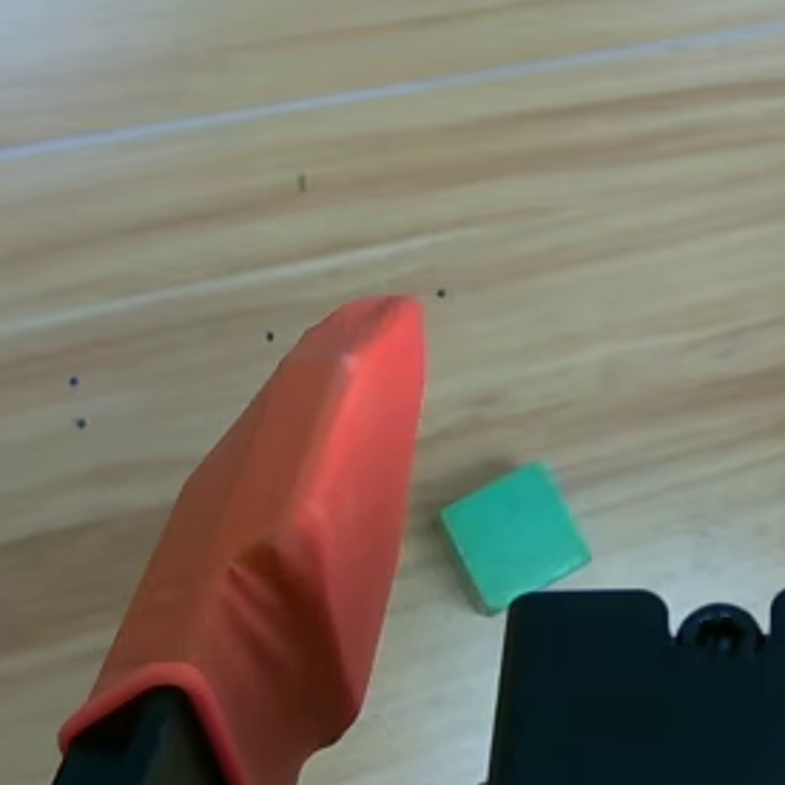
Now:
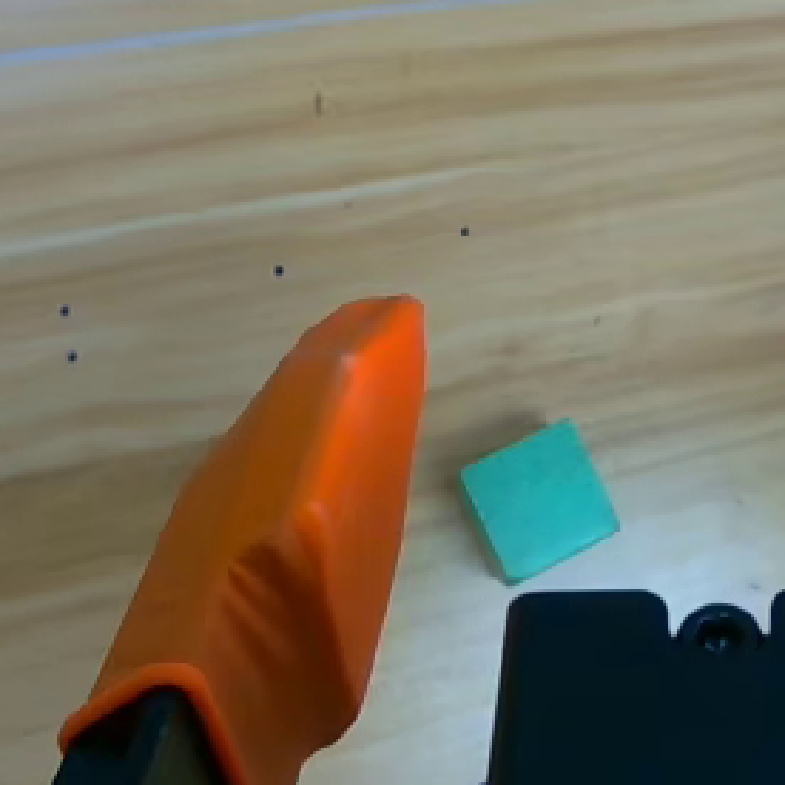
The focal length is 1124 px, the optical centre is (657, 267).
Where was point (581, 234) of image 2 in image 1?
[549, 291]
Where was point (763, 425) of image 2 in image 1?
[726, 461]
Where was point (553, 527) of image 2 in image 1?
[528, 561]
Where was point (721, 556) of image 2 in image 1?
[690, 583]
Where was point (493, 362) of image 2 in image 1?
[471, 413]
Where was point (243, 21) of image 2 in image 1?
[232, 110]
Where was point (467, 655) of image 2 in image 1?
[455, 687]
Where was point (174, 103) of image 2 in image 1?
[171, 187]
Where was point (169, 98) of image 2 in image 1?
[166, 182]
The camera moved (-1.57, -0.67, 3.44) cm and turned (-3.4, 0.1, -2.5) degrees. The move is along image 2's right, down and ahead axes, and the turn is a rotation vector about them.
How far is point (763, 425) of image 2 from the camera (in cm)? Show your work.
In image 1: (726, 461)
Lens distortion: small
With the camera's turn undone = (726, 461) rotated by (3.4, -0.1, 2.5) degrees = (716, 396)
Disparity in x = 716 - 763 = -47 px
Pixels from centre = 716 - 657 = 59 px
Depth = (focal length * move right - pixels from centre * move ahead) / disparity = (1124 * (-1.57) - 59 * 3.44) / (-47) = (-1764.68 - 202.96) / (-47) = -1967.64 / (-47) = 41.9 cm
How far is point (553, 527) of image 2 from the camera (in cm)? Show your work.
In image 1: (528, 561)
Lens distortion: small
With the camera's turn undone = (528, 561) rotated by (3.4, -0.1, 2.5) degrees = (517, 485)
Disparity in y = 485 - 527 = -42 px
Pixels from centre = 485 - 267 = 218 px
Depth = (focal length * move down - pixels from centre * move ahead) / disparity = (1124 * (-0.67) - 218 * 3.44) / (-42) = (-753.08 - 749.92) / (-42) = -1503 / (-42) = 35.8 cm
